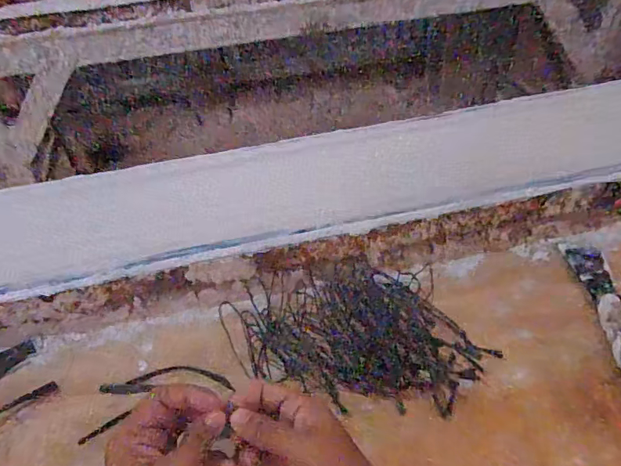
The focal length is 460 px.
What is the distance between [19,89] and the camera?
123.2 centimetres

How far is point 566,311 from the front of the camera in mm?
479

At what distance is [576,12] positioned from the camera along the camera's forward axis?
1550mm

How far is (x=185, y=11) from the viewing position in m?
1.24

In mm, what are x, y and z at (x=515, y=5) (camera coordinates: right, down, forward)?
(643, -718, 1529)

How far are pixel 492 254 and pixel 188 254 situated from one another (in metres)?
0.34

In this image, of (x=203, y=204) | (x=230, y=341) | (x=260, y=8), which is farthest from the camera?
(x=260, y=8)

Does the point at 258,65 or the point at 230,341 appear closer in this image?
the point at 230,341

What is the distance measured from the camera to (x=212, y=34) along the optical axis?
1.29 meters

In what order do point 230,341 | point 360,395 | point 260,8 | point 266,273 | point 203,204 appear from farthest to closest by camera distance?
point 260,8 → point 203,204 → point 266,273 → point 230,341 → point 360,395

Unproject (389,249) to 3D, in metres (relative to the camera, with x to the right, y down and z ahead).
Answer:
(0.089, 0.020, 0.534)

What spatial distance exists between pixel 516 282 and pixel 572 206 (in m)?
0.13

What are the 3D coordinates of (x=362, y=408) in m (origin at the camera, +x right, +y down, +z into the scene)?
(0.045, 0.155, 0.405)

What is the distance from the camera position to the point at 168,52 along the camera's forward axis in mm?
1274

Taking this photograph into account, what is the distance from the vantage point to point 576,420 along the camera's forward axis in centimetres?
40.3

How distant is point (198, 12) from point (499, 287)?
1115 mm

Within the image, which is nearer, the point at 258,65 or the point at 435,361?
the point at 435,361

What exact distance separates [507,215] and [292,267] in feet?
0.85

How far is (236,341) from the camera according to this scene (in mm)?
457

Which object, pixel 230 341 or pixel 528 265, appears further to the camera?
pixel 528 265

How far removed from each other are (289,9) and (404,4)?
1.131 ft

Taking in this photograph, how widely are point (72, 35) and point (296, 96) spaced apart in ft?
2.13

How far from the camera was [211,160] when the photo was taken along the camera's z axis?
2.023 ft
